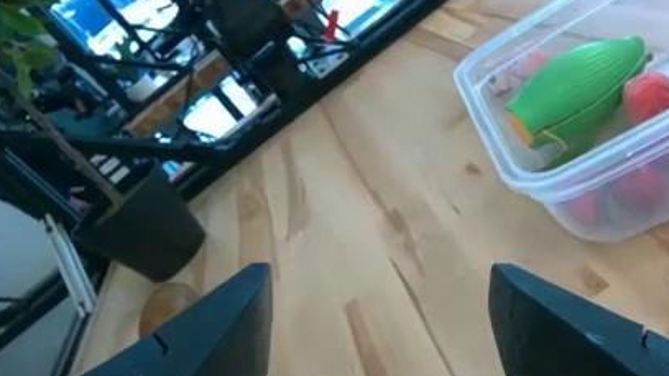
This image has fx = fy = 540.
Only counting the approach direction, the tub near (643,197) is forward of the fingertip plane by 4.9 in.
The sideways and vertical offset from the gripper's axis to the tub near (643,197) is 4.8 in to the right and 1.1 in down.
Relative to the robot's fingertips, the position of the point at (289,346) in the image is lower.
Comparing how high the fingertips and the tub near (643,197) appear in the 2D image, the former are lower.
